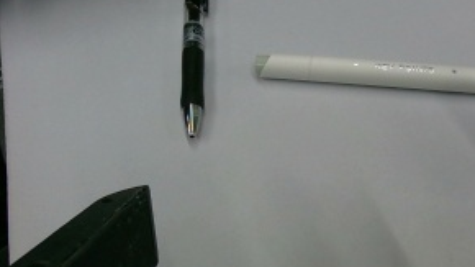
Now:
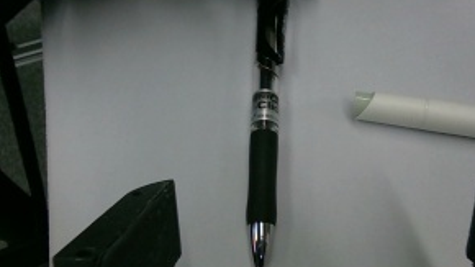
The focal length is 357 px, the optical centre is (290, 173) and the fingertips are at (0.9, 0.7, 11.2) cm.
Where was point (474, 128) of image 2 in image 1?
[348, 76]
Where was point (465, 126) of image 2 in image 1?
[342, 75]
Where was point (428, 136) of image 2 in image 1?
[316, 86]
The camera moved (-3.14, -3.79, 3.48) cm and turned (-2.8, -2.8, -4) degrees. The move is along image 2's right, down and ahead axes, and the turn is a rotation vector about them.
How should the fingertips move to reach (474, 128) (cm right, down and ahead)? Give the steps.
Match in image 1: (348, 76)
Lens distortion: small
Corrected for the turn = (348, 76) rotated by (2.8, 2.8, 4) degrees = (374, 61)
Disparity in x = 374 - 474 = -100 px
Pixels from centre = 374 - 290 = 84 px
Depth = (focal length × move right - pixels from centre × move ahead) / disparity = (357 × (-3.14) - 84 × 3.48) / (-100) = (-1120.98 - 292.32) / (-100) = -1413.3 / (-100) = 14.1 cm
Right of the camera = (x - centre x) × depth / focal length = (474 - 290) × 14.1 / 357 = 7.3 cm
Down from the camera = (y - centre y) × depth / focal length = (128 - 173) × 14.1 / 357 = -1.8 cm
Offset = (right, down, depth) - fingertips = (7.3, -1.8, 14.1) - (0.9, 0.7, 11.2) = (6.4, -2.5, 2.9) cm
Between the fingers? no
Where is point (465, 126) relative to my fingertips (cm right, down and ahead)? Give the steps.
Match in image 1: (342, 75)
Lens distortion: small
Corrected for the turn = (342, 75) rotated by (2.8, 2.8, 4) degrees = (368, 60)
Disparity in x = 368 - 465 = -97 px
Pixels from centre = 368 - 290 = 78 px
Depth = (focal length × move right - pixels from centre × move ahead) / disparity = (357 × (-3.14) - 78 × 3.48) / (-97) = (-1120.98 - 271.44) / (-97) = -1392.42 / (-97) = 14.4 cm
Right of the camera = (x - centre x) × depth / focal length = (465 - 290) × 14.4 / 357 = 7.1 cm
Down from the camera = (y - centre y) × depth / focal length = (126 - 173) × 14.4 / 357 = -1.9 cm
Offset = (right, down, depth) - fingertips = (7.1, -1.9, 14.4) - (0.9, 0.7, 11.2) = (6.2, -2.6, 3.2) cm
Between the fingers? no
